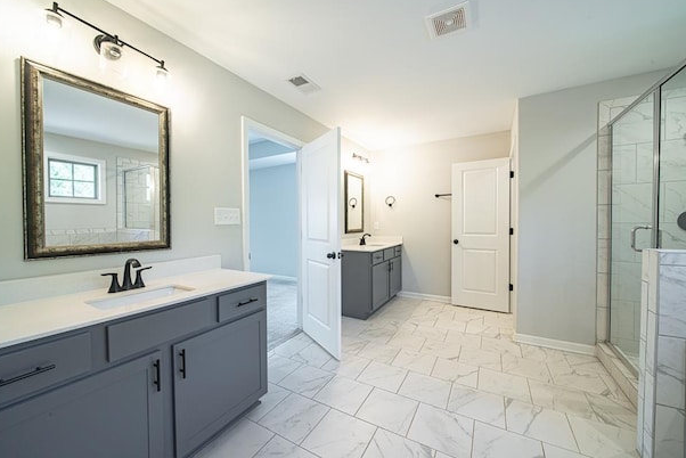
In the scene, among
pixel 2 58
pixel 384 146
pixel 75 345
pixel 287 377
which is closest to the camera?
pixel 75 345

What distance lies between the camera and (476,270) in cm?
369

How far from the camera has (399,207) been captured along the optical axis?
14.3ft

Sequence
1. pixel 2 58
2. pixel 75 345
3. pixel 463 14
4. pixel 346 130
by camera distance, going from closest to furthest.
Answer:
pixel 75 345 → pixel 2 58 → pixel 463 14 → pixel 346 130

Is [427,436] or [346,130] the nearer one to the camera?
[427,436]

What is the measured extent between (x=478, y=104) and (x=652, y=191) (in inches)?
63.7

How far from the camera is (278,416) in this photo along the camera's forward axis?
67.6 inches

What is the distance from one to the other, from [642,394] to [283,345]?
2562 millimetres

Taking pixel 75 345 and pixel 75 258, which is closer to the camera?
pixel 75 345

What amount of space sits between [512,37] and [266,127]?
2.03 metres

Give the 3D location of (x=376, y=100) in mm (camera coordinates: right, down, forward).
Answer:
(351, -1321, 2745)

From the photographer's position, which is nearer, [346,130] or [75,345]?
[75,345]

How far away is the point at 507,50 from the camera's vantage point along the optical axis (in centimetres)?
192

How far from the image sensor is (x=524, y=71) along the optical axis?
7.17ft

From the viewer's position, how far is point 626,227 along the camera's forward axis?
7.23 feet

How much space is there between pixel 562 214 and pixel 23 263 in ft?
12.4

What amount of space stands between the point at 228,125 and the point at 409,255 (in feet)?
10.4

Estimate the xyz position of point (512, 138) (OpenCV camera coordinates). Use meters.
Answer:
(2.13, -1.14, 3.32)

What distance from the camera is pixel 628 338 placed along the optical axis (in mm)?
2087

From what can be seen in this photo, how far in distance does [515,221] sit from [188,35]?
3308mm

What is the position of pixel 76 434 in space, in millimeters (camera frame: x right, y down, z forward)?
(-980, 758, 1017)

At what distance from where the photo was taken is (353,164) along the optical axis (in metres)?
4.02

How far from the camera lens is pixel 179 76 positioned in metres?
1.86
